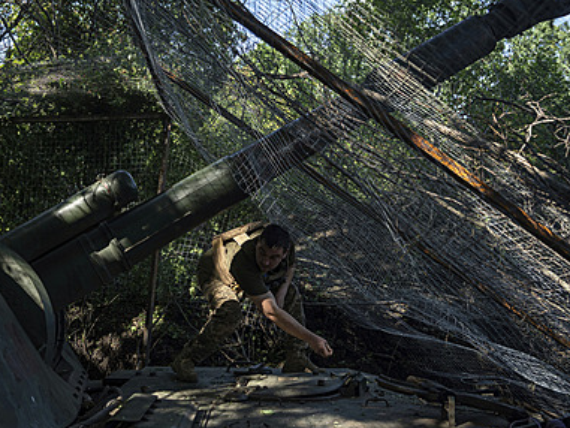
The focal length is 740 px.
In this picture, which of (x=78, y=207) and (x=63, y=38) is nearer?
(x=78, y=207)

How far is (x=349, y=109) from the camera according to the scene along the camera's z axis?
3.96 m

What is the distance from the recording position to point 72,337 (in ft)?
28.8

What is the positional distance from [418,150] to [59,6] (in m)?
5.43

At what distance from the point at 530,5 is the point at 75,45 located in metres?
5.43

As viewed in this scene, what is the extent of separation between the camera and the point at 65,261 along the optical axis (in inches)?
191

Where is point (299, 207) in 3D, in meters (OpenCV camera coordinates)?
(0.11, -0.05, 5.43)

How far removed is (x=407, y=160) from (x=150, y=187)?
466 centimetres

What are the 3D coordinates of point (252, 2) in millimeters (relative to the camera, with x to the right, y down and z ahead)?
(-179, -1157, 3985)

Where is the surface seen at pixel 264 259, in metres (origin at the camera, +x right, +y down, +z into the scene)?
(-0.14, 0.29, 4.76)

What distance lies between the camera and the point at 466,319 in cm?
535

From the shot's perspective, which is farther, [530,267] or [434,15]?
[434,15]

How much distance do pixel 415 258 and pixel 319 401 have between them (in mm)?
1653

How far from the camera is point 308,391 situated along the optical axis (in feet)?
14.0

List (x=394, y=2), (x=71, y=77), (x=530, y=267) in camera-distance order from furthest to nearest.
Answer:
(x=394, y=2) → (x=71, y=77) → (x=530, y=267)

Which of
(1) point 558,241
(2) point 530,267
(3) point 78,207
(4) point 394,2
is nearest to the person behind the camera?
(1) point 558,241

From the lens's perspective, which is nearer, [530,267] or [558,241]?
[558,241]

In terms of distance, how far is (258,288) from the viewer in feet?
15.8

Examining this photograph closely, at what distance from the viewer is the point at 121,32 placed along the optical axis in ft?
23.4

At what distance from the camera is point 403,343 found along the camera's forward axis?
8.74 meters

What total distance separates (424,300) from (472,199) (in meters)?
1.79

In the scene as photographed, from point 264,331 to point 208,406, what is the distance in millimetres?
4651

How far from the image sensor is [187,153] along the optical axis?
331 inches
